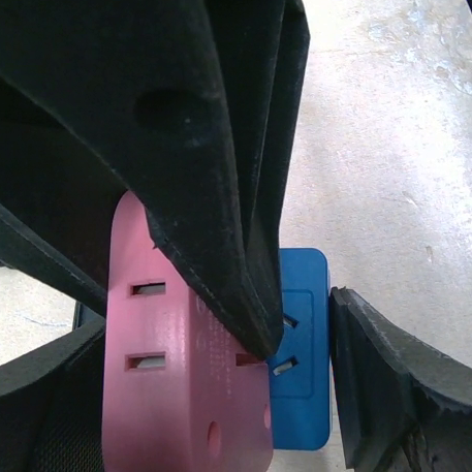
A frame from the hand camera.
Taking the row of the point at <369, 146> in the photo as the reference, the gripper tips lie below it.
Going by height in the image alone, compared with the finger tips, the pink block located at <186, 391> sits lower.
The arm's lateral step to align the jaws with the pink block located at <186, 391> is 6 mm to the left.
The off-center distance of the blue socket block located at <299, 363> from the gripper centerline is 17 mm to the right.
